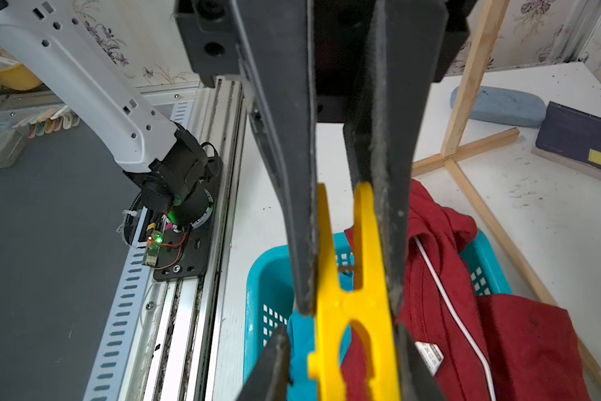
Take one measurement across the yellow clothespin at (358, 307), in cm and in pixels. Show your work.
Physical size ≈ 1.8 cm
Endpoints: (315, 313), (389, 304)
Size in the image = √((389 − 315)² + (313 − 304)²) = 75 px
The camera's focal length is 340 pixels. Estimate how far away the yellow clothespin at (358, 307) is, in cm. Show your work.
Distance from the camera = focal length × physical size / size in the image = 340 × 1.8 / 75 = 8.2 cm
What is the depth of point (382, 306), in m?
0.084
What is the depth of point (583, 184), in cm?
53.1
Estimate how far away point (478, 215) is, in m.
0.506
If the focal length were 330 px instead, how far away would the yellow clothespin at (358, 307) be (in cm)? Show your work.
Distance from the camera = focal length × physical size / size in the image = 330 × 1.8 / 75 = 7.9 cm
